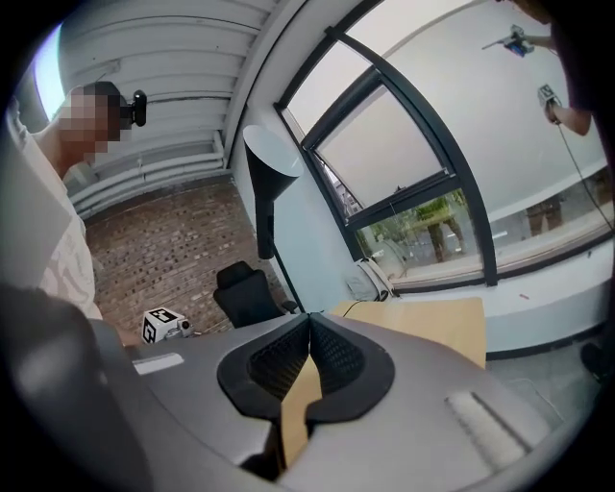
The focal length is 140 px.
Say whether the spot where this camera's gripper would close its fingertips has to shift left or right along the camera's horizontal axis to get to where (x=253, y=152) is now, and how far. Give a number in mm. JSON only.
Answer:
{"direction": "left", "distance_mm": 91}

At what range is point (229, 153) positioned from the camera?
167.6 cm

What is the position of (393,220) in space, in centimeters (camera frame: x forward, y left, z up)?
(108.7, -67.7, 17.8)

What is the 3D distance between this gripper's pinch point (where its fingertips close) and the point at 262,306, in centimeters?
135.0

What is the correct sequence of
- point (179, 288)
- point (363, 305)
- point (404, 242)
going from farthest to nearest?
1. point (179, 288)
2. point (404, 242)
3. point (363, 305)

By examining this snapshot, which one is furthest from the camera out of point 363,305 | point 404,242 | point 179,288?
point 179,288

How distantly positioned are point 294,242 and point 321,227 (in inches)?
13.52

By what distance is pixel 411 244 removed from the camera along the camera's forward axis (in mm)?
1023

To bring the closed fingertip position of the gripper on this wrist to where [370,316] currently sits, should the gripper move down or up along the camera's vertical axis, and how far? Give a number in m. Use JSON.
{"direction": "down", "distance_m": 0.231}

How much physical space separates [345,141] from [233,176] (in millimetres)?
1661

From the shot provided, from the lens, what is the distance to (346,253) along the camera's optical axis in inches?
46.81

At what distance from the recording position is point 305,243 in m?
1.220

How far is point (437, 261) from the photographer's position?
896mm

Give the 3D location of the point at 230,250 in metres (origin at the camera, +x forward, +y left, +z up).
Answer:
(1.707, 1.024, -0.102)

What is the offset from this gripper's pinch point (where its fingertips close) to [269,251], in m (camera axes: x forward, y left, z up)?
(0.259, 0.099, 0.030)

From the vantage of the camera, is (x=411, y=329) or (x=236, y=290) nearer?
(x=411, y=329)

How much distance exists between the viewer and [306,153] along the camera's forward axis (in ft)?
3.865

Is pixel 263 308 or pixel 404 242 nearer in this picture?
pixel 404 242

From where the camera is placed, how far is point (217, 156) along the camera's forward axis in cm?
143.5

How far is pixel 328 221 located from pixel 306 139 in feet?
2.486

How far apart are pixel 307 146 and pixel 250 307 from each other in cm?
154.0

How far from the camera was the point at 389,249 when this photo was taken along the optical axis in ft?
4.134

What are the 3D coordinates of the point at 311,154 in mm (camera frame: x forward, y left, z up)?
(1178, -10, 786)

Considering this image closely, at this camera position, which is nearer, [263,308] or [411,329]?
[411,329]

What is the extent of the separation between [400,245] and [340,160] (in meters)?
0.918

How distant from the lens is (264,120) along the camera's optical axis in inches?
41.84

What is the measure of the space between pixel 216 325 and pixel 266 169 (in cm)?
186.6
